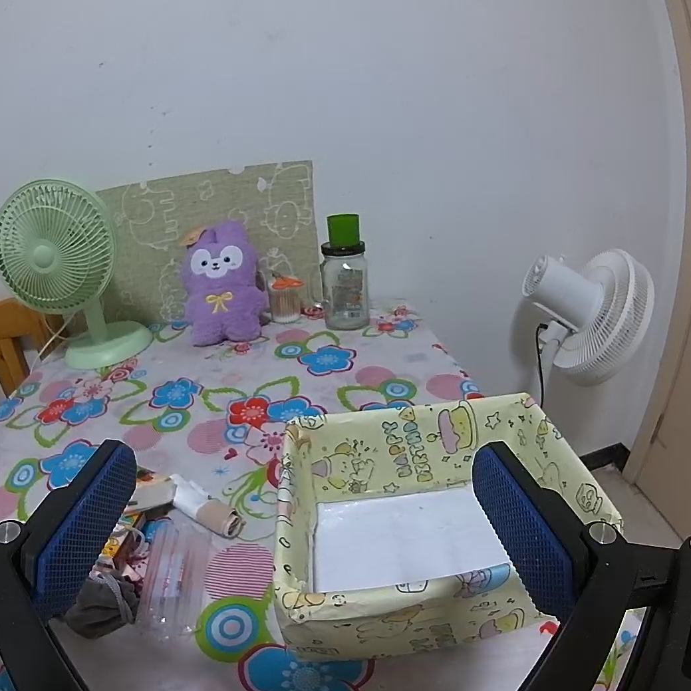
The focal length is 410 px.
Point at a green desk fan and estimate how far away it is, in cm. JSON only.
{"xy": [53, 233], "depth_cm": 50.6}
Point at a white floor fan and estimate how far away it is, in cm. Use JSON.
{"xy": [600, 308], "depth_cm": 63.3}
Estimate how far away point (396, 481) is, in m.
0.312
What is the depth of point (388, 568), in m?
0.260
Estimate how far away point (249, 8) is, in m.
0.587
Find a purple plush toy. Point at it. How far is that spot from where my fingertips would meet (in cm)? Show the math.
Where the fingertips would meet: at (306, 441), depth ~ 12.9 cm
Purple plush toy: at (223, 306), depth ~ 66.3 cm
Forward = object depth - fingertip depth = 66.3 - 12.9 = 53.4 cm
Right of the fingertips ~ -13.1 cm
Down from the fingertips ~ -7.3 cm
Straight-line distance = sqrt(forward**2 + right**2 + down**2) = sqrt(53.4**2 + (-13.1)**2 + (-7.3)**2) = 55.5 cm
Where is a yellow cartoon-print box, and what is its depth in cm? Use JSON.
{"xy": [412, 449], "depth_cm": 30.2}
